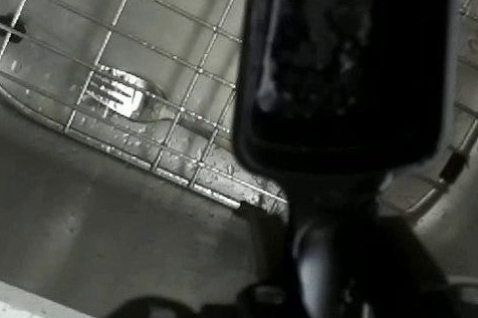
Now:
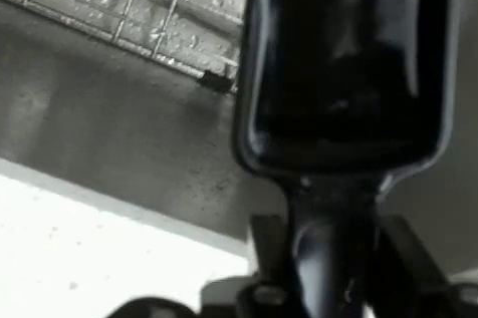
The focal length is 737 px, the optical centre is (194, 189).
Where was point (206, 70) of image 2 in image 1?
[241, 201]
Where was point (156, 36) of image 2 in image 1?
[193, 166]
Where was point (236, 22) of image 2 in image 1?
hidden
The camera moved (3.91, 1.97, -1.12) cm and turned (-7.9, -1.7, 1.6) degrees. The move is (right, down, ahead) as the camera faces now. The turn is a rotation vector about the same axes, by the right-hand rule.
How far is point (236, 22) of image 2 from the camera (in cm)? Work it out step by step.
In image 1: hidden, so can't triangulate
Depth by eye ≈ 50.5 cm
